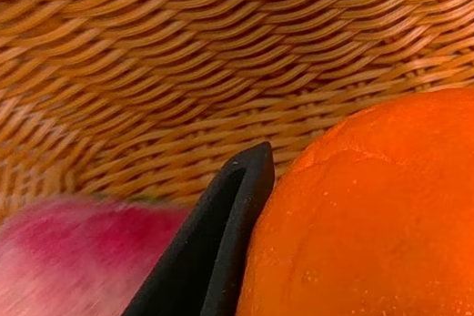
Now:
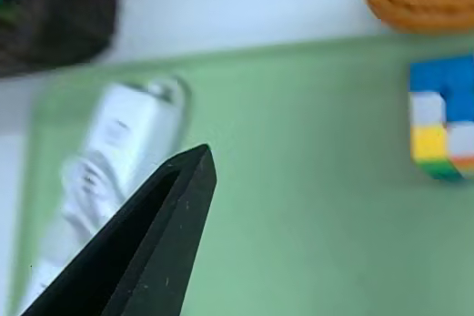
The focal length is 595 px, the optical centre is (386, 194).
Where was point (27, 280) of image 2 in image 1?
out of view
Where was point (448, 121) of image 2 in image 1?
out of view
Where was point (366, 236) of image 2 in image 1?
out of view
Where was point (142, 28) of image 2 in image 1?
out of view
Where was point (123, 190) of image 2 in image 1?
out of view
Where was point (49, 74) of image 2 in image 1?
out of view
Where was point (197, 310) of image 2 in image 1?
out of view
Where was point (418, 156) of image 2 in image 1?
out of view
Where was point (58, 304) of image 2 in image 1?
on the gripper
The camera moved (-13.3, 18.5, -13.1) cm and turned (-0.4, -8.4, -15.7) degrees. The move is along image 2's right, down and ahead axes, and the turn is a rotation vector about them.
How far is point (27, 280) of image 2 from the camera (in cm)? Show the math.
Same point in image 1: out of view, so can't triangulate
Depth by eye ≈ 44.2 cm
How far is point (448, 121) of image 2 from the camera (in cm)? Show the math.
Same point in image 1: out of view, so can't triangulate
Depth by eye ≈ 31.1 cm
